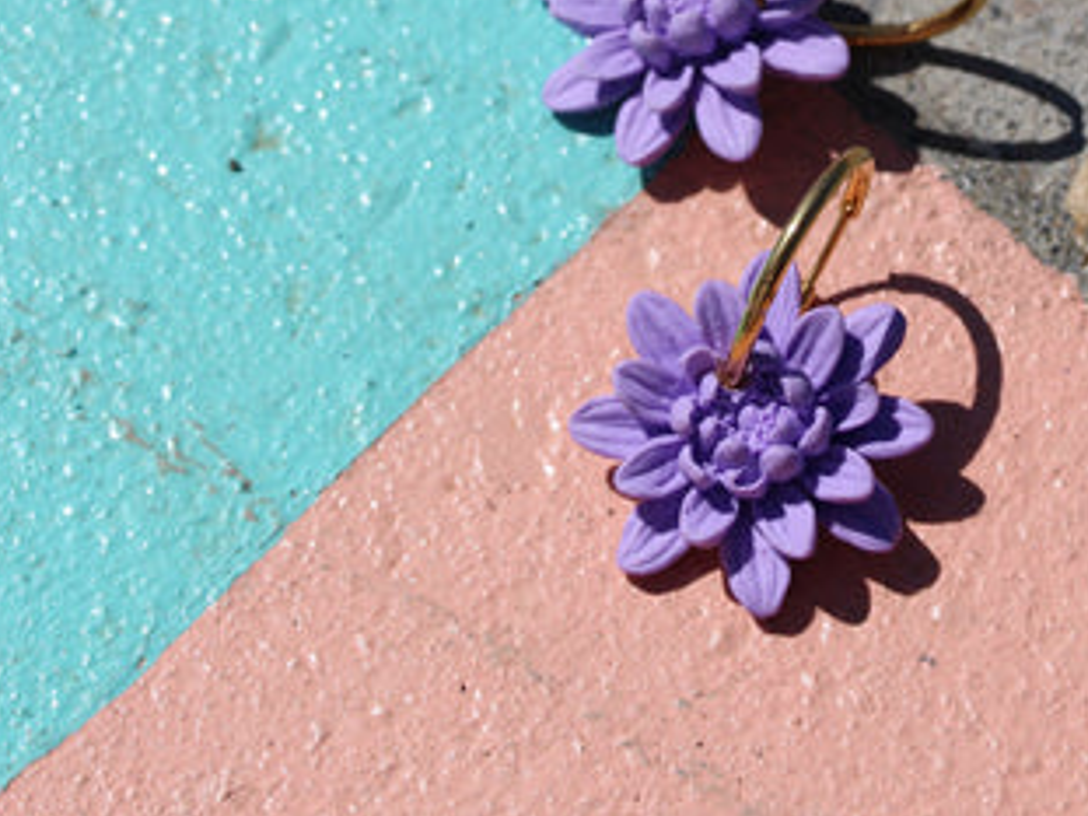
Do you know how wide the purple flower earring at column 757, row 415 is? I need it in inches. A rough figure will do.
Probably around 1 in.

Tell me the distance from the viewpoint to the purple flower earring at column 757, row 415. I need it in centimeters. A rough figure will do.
Maybe 27 cm.

